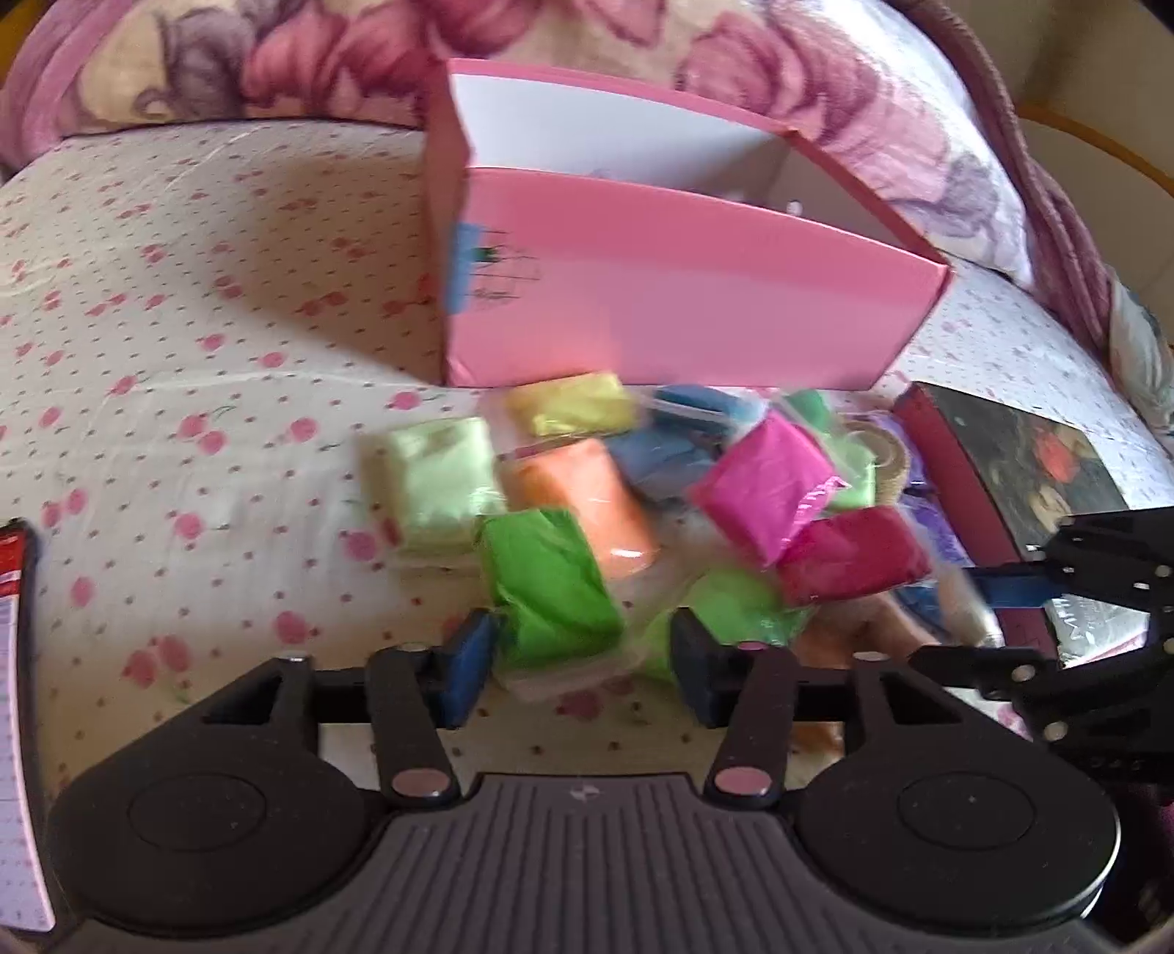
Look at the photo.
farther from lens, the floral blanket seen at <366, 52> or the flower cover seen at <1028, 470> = The floral blanket.
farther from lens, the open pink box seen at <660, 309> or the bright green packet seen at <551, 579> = The open pink box.
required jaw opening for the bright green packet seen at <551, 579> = 0.035 m.
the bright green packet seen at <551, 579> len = 0.050 m.
